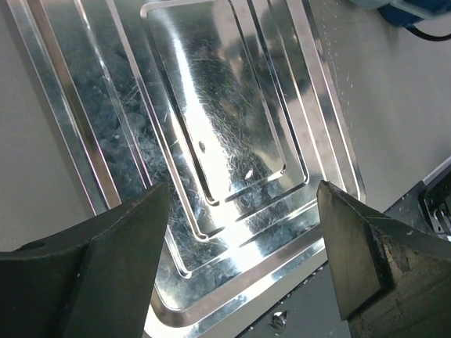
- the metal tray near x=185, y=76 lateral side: left
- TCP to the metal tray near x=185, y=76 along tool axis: 134 mm
